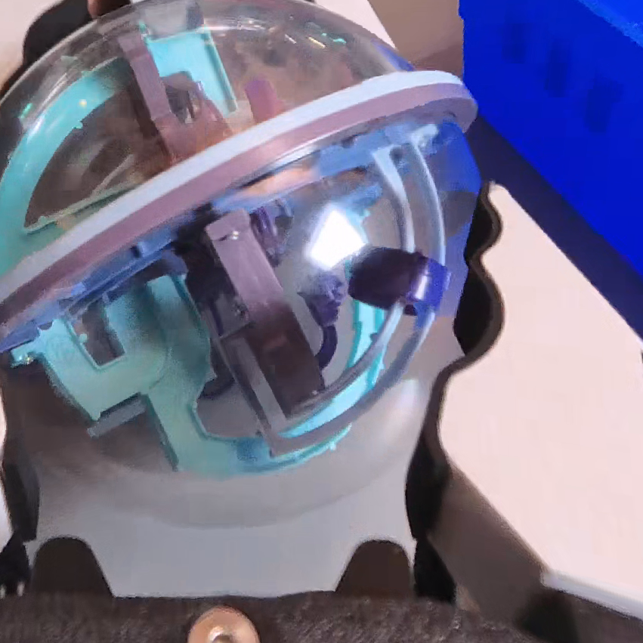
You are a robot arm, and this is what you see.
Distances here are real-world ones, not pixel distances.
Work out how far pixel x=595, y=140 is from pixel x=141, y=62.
18.3 cm

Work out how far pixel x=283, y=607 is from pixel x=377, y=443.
19.0 cm

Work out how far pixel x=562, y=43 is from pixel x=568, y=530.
20.5 cm

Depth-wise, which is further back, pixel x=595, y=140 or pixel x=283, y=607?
Pixel x=595, y=140

